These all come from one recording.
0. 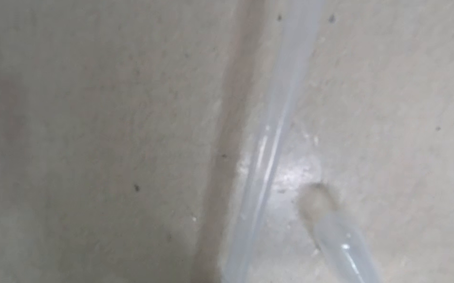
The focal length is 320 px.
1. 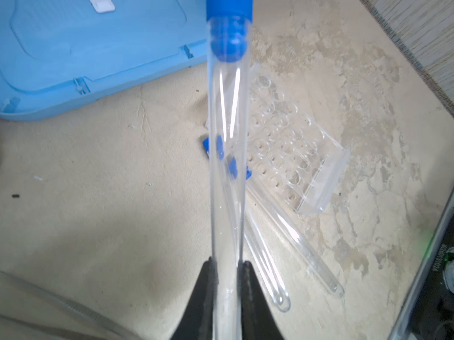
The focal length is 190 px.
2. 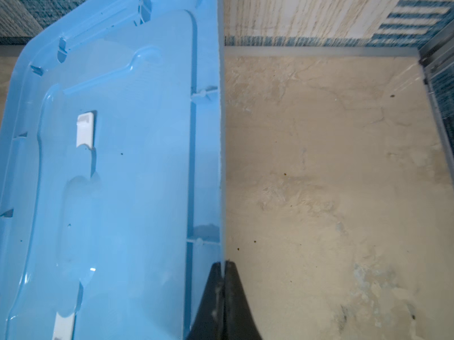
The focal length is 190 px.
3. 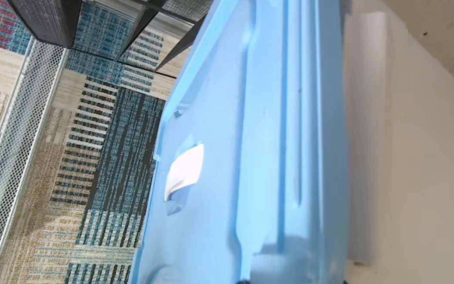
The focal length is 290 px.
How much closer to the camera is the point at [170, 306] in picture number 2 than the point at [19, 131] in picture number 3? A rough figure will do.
53 cm
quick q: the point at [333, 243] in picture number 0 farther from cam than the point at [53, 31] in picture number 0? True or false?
true
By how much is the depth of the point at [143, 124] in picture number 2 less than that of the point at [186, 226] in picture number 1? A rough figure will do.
4 cm
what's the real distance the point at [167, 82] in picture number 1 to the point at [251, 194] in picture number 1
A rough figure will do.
approximately 14 cm
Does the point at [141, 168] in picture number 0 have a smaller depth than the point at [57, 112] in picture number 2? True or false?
true
